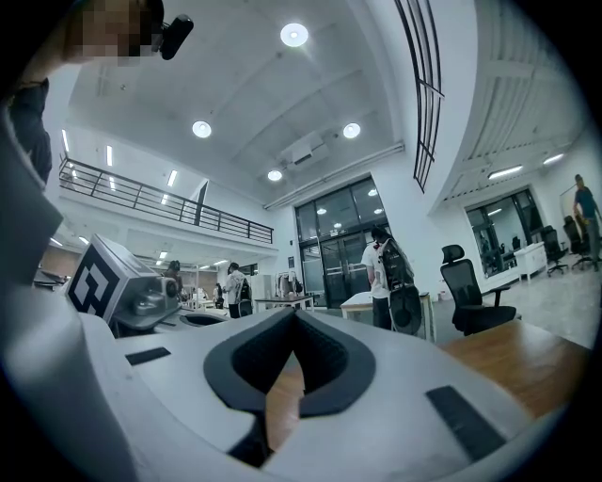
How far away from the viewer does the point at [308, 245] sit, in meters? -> Roughly 5.516 meters from the viewpoint.
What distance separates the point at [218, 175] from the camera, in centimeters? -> Roughly 453.6 centimeters.
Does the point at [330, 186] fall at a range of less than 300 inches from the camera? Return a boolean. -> True
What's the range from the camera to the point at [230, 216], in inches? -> Roughly 184.1 inches from the viewpoint.
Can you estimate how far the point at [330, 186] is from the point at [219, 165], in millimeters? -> ~4126 millimeters
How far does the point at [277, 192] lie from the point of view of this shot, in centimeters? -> About 606.5 centimeters.
